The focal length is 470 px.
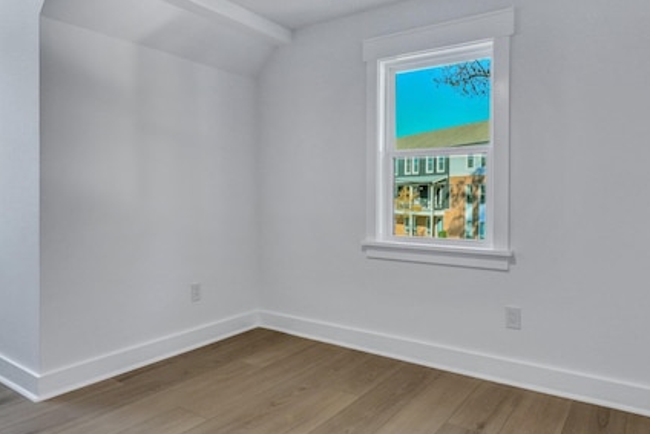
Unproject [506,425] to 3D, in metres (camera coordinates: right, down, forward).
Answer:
(0.89, 1.02, 2.39)

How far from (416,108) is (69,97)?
2197 mm

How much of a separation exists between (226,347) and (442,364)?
152 centimetres

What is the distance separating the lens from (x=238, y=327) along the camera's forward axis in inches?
151

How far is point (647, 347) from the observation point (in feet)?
8.19

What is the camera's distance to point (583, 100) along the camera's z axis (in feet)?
8.48

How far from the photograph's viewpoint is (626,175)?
98.4 inches

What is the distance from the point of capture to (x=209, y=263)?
3604mm

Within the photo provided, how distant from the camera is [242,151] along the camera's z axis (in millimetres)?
3844

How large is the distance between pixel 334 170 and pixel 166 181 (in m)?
1.22

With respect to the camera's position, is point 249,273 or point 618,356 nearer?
point 618,356

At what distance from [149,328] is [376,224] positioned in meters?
1.70

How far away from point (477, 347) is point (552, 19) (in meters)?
1.99

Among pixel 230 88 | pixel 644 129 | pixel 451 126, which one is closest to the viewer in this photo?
pixel 644 129

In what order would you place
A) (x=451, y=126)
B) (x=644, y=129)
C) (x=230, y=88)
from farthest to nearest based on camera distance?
(x=230, y=88), (x=451, y=126), (x=644, y=129)

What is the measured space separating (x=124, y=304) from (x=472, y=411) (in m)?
2.16

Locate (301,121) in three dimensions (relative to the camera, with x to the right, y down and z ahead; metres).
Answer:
(-0.19, -0.75, 3.68)

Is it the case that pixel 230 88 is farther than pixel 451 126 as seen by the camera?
Yes

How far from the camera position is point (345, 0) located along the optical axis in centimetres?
312

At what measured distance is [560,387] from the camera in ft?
8.94

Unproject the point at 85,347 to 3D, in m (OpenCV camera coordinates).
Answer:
(-1.43, 0.77, 2.82)

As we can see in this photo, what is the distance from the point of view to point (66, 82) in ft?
8.72

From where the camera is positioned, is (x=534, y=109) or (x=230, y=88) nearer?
(x=534, y=109)
